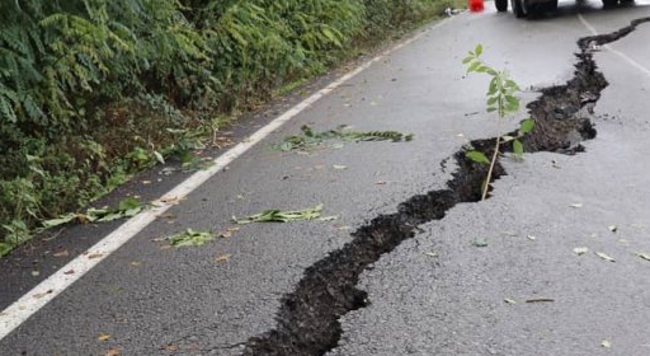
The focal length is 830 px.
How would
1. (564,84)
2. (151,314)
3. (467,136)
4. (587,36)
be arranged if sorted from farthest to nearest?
(587,36) > (564,84) > (467,136) > (151,314)

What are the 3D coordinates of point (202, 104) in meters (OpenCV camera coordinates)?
(-1.24, -0.74, 8.61)

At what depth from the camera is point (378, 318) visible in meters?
3.38

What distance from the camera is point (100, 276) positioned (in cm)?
411

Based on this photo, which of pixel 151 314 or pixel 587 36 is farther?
pixel 587 36

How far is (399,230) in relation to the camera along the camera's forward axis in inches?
179

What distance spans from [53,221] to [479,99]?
4.39 m

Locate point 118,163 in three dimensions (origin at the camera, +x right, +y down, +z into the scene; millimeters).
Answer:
(-1599, -110, 6577)

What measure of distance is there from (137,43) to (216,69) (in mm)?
2300

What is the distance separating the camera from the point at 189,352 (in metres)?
3.12

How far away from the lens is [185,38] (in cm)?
845

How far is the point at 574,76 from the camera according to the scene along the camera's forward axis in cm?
899

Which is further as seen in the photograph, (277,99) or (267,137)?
(277,99)

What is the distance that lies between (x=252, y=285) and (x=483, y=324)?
108 centimetres

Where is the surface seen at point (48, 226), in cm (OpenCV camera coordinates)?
(-169, 30, 521)

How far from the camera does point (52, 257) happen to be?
4.55 metres

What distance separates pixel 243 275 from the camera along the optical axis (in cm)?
390

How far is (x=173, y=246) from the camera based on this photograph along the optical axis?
4468 millimetres

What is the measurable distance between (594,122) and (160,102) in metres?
3.92

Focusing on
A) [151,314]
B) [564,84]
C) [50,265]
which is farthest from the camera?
[564,84]

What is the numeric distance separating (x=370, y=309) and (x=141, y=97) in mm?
4771

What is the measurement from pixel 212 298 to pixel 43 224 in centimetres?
207
